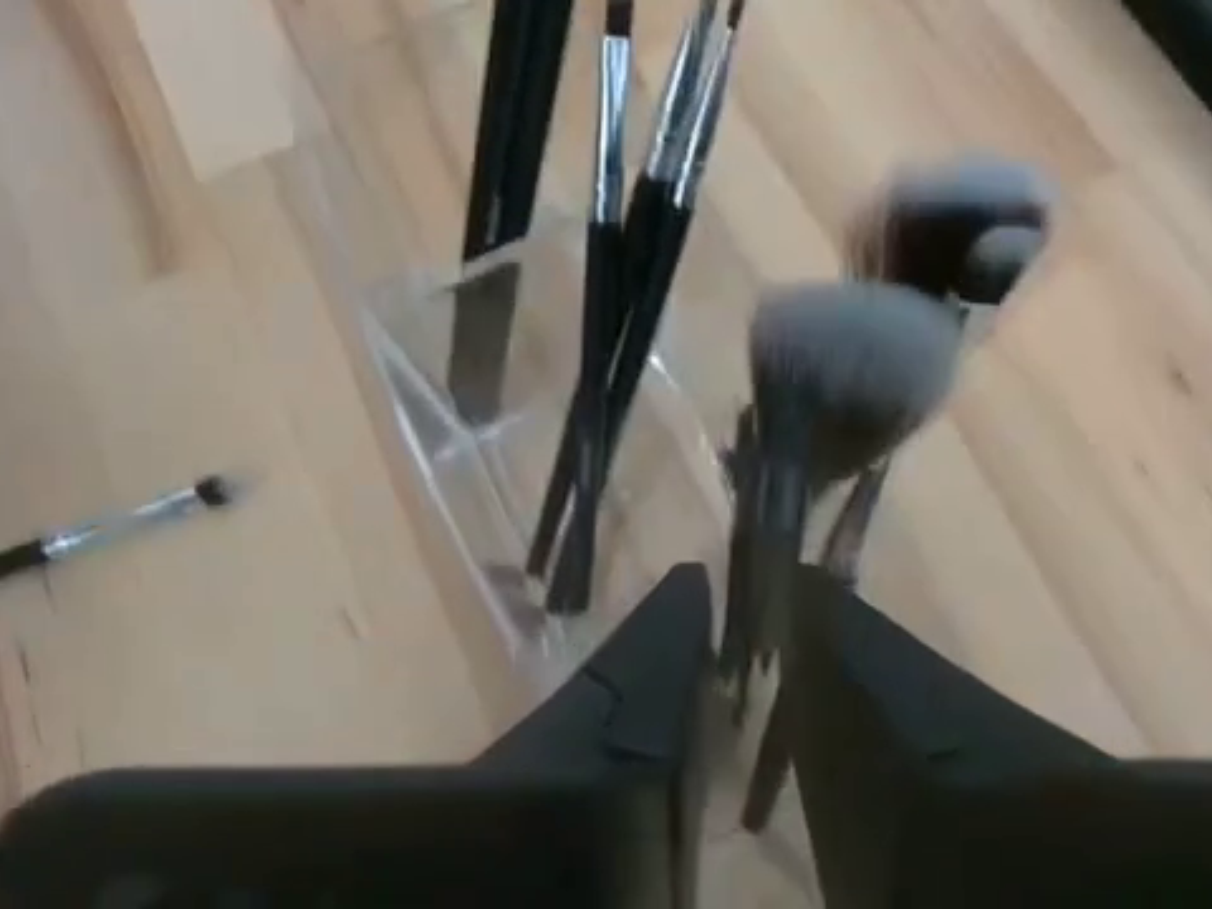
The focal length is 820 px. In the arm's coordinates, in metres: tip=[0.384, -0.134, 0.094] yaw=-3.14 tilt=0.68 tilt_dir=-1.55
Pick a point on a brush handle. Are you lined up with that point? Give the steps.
Brush handle: at (23, 556)
Going straight down, the gripper lands at: (715, 664)
Error right in the image ≈ -0.182 m
Error up in the image ≈ 0.026 m
Image right, in the arm's axes = (cos(yaw), sin(yaw)) = (cos(-3.14), sin(-3.14)) = (-1.000, -0.002)
Image up, in the arm's axes = (-sin(yaw), cos(yaw)) = (0.002, -1.000)
Move = error right · image right + error up · image up = -0.182 · (-1.000, -0.002) + 0.026 · (0.002, -1.000) = (0.182, -0.026) m
Target = tip + move = (0.384, -0.134) + (0.182, -0.026) = (0.566, -0.160) m
Distance to move = √(0.182² + (-0.026)²) = 0.184 m
Lined up (within 0.02 m)? 0.184 ≥ 0.02, so no
